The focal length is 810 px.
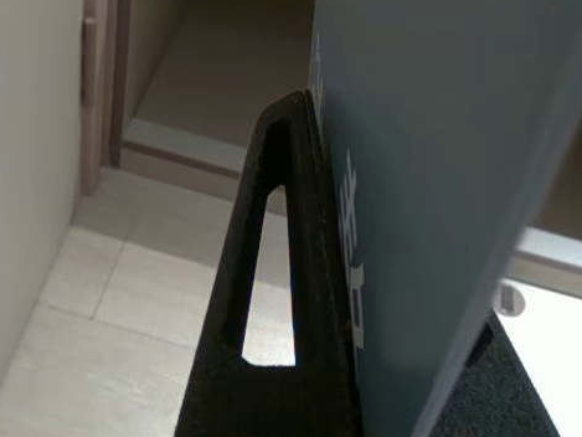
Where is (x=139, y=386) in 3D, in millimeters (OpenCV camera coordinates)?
(-178, 196, 950)

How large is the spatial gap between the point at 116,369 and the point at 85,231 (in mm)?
198

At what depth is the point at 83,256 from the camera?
1029mm

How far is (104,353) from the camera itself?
37.93 inches

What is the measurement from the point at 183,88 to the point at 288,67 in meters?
0.18

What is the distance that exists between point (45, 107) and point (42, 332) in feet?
0.97

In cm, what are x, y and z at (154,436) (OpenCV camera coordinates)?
(-15.6, 24.5, 92.3)

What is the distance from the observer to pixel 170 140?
1094mm

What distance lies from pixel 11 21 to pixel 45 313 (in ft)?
1.44

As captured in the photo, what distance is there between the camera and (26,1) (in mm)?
662

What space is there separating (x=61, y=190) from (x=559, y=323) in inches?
27.76

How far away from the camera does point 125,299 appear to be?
1010 millimetres

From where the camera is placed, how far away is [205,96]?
1158 millimetres

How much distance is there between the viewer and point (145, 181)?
3.666 feet

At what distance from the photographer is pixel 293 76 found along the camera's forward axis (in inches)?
48.37

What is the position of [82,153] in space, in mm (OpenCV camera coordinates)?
(-267, -83, 1013)

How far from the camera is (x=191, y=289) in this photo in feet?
3.41
